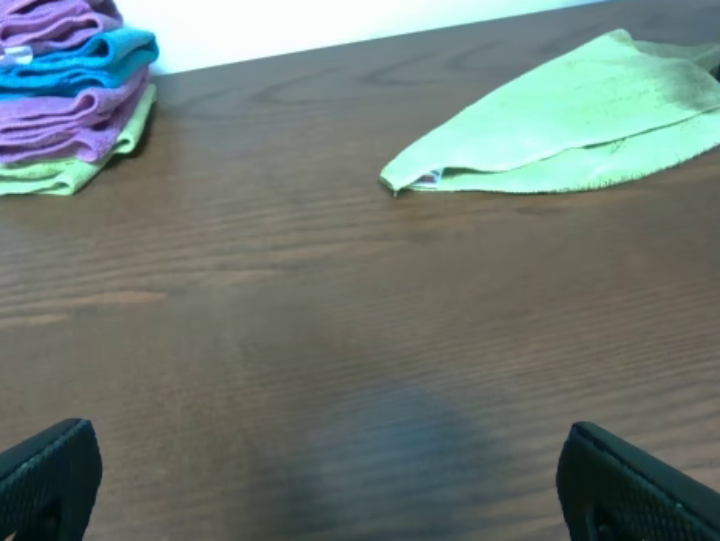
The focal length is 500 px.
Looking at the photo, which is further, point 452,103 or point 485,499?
point 452,103

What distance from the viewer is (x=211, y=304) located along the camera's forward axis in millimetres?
305

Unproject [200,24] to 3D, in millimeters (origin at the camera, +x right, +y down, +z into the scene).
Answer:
(-178, -274, 544)

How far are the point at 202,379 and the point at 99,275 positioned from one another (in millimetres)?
121

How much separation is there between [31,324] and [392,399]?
8.87 inches

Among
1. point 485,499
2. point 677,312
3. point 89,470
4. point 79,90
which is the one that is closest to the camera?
point 89,470

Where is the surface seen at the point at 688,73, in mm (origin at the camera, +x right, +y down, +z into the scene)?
(272, -164, 434)

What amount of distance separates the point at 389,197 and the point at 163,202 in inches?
6.88

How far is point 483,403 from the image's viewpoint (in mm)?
254

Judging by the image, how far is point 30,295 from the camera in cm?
31.4

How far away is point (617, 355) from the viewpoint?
0.893 ft

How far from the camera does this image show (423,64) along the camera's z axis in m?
0.54

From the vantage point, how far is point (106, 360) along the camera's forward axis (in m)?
0.28

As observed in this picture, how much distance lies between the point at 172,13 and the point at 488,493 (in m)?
0.55

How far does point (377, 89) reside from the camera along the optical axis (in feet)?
1.64

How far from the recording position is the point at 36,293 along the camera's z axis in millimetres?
316

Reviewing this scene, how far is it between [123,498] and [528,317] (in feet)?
0.75

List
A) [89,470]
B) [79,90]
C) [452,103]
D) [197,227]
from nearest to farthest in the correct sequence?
[89,470]
[197,227]
[79,90]
[452,103]

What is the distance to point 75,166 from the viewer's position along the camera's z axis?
394 mm

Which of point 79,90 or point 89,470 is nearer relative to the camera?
point 89,470

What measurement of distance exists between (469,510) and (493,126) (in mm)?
296

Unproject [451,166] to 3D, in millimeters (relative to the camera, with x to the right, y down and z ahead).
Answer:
(67, -77, 378)

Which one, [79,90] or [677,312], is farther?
[79,90]
